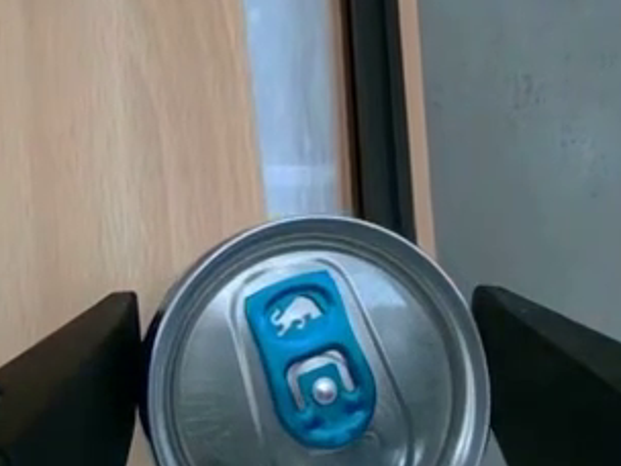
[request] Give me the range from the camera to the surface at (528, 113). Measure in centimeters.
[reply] The depth is 130.9 cm.
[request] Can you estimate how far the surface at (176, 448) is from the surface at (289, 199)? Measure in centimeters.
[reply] I'd say 19.1 cm.
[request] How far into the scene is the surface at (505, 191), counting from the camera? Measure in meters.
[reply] It's about 1.277 m away.
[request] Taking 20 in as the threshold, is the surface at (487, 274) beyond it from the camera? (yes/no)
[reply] yes
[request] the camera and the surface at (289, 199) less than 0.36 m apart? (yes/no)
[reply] yes
